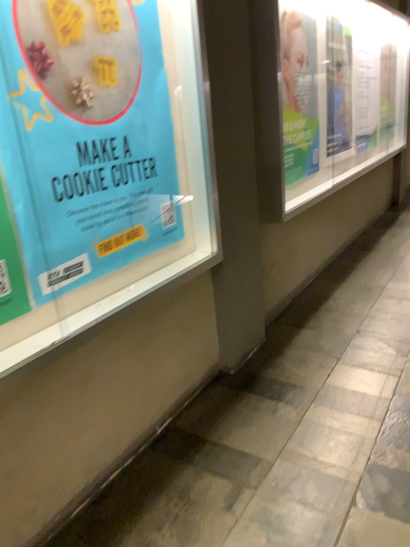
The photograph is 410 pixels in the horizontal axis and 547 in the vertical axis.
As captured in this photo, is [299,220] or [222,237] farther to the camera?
[299,220]

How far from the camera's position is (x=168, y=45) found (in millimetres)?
1899

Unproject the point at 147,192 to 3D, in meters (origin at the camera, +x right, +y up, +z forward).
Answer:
(-0.23, 0.31, 1.87)

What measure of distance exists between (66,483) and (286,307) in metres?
2.06

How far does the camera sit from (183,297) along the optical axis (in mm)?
2252

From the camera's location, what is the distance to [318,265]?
3.98m

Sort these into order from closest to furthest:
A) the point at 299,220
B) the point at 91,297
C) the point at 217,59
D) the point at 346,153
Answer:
the point at 91,297 → the point at 217,59 → the point at 299,220 → the point at 346,153

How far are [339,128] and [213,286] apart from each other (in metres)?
2.30

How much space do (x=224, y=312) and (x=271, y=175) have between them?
87cm

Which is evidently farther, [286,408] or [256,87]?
[256,87]

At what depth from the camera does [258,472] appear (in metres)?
1.86

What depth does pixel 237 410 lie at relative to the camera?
2.27m

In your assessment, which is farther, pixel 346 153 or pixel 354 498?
pixel 346 153

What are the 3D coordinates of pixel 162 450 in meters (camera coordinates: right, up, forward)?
(-0.19, -0.82, 2.02)

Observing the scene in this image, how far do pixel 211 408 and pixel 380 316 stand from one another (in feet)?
4.66

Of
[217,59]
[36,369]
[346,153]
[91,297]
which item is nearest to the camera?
[36,369]

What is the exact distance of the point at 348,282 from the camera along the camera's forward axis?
12.2 feet

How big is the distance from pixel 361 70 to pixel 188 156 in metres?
2.93

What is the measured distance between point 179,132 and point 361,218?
3298 mm

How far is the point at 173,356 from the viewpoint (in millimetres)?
2225

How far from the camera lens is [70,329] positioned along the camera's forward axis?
145 centimetres

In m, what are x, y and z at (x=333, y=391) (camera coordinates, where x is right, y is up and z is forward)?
(0.67, -0.64, 2.35)

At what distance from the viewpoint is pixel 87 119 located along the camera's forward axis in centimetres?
156
